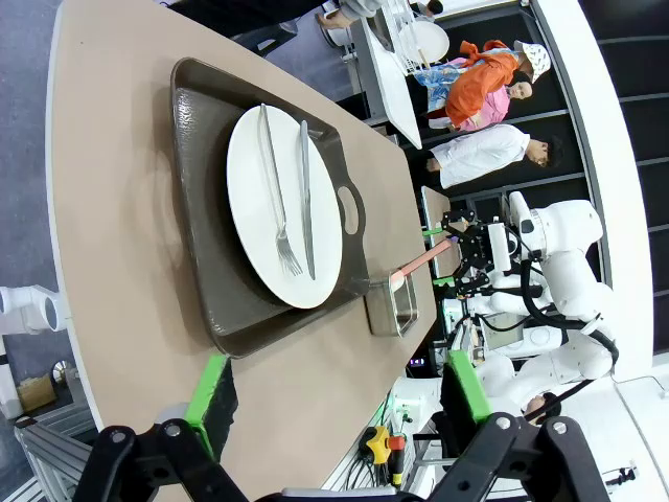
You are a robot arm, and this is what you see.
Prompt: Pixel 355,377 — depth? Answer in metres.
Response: Pixel 355,377 sits about 0.600 metres away.

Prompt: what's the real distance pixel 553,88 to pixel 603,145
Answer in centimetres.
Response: Best guess: 86.1 centimetres.

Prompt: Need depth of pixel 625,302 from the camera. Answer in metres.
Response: 3.514 metres, roughly.

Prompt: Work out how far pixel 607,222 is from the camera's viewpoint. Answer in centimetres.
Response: Its depth is about 348.6 centimetres.

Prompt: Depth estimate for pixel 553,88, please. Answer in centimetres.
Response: Pixel 553,88 sits about 350.4 centimetres away.

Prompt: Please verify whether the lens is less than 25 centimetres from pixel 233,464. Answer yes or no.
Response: no

